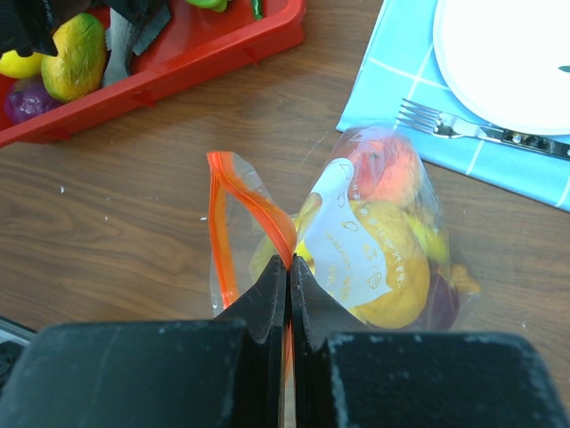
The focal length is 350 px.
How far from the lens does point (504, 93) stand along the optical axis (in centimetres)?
32.6

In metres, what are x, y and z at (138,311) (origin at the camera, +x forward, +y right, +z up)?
(0.465, -0.205, -0.123)

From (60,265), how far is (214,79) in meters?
0.35

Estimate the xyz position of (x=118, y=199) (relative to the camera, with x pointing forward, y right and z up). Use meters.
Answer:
(0.469, -0.233, 0.027)

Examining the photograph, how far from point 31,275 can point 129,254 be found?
7.30 inches

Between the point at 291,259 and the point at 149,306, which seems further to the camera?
the point at 149,306

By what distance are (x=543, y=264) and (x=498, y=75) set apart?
0.605 ft

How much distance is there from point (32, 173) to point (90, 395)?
2.013 feet

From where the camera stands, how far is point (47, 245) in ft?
1.67

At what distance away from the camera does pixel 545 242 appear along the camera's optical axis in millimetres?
329

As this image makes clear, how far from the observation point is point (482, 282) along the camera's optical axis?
34.5 centimetres

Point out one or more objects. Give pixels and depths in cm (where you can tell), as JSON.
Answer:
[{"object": "zipper", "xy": [259, 211]}, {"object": "zip-top bag", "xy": [378, 191]}, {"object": "table", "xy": [108, 224], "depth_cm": 47.5}]

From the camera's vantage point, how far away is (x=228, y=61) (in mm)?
384

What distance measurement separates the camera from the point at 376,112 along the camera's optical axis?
1.198ft

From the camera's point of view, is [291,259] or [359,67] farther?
[359,67]

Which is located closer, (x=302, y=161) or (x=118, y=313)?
(x=302, y=161)

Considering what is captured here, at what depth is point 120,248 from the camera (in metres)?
0.47

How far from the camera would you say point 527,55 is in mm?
321
